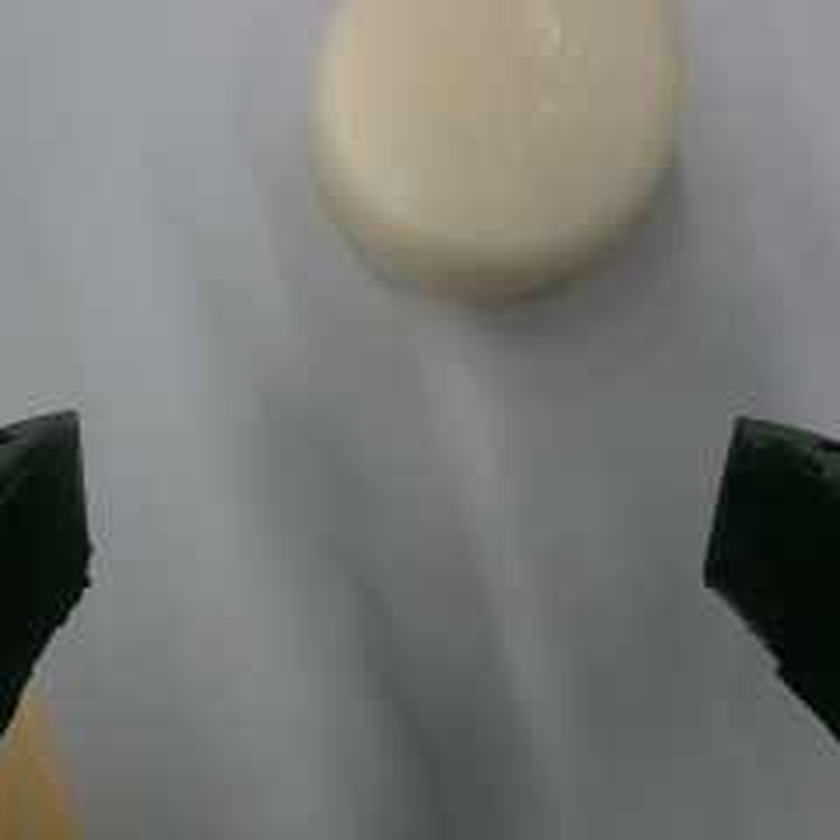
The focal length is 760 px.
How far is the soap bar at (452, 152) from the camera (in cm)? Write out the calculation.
Actual size ≈ 6.1 cm
Opposite edges: (313, 152), (673, 152)
Apparent size = 673 − 313 = 360 px
Depth = focal length × actual size ÷ apparent size = 760 × 6.1 ÷ 360 = 12.9 cm
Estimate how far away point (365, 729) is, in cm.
16.9
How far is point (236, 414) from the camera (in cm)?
16.6
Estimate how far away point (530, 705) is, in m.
0.167
